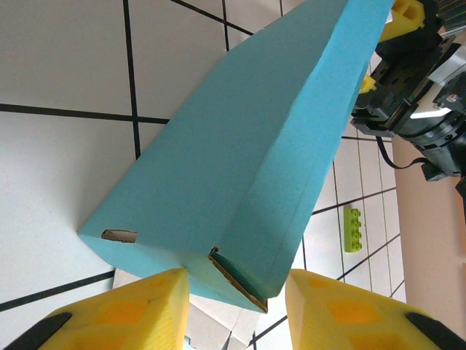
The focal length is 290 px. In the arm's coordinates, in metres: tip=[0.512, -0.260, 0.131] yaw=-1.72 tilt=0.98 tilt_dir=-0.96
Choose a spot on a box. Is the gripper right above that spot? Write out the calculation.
Box: at (240, 168)
Going straight down, the gripper lands at: (236, 281)
Gap right in the image ≈ 0.004 m
Gap up in the image ≈ 0.038 m
Image right, in the arm's axes = (cos(yaw), sin(yaw)) = (cos(-1.72), sin(-1.72)) = (-0.149, -0.989)
Image up, in the arm's axes = (-sin(yaw), cos(yaw)) = (0.989, -0.149)
Move = gap right × image right + gap up × image up = 0.004 × (-0.149, -0.989) + 0.038 × (0.989, -0.149) = (0.037, -0.010) m
New position = tip + move = (0.512, -0.260) + (0.037, -0.010) = (0.549, -0.270) m
Length of the move = √(0.037² + (-0.010)²) = 0.038 m
Lined up (within 0.02 m)? 0.038 ≥ 0.02, so no
